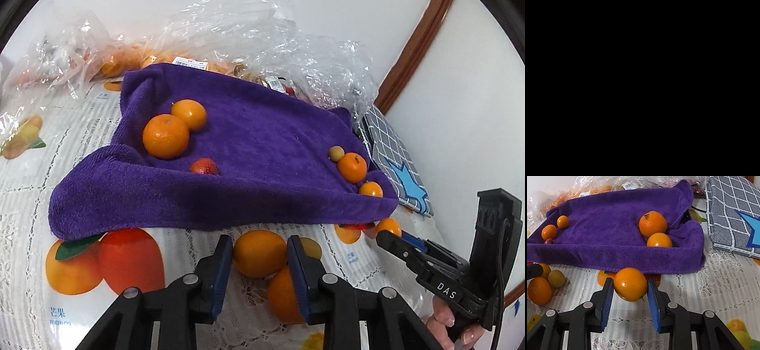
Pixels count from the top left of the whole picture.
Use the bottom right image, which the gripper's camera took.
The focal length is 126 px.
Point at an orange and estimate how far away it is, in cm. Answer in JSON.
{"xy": [630, 286], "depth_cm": 10.3}
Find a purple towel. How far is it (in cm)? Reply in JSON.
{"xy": [607, 241], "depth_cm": 20.8}
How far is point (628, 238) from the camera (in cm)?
20.2
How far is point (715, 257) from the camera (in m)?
0.15
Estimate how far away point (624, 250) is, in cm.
14.2
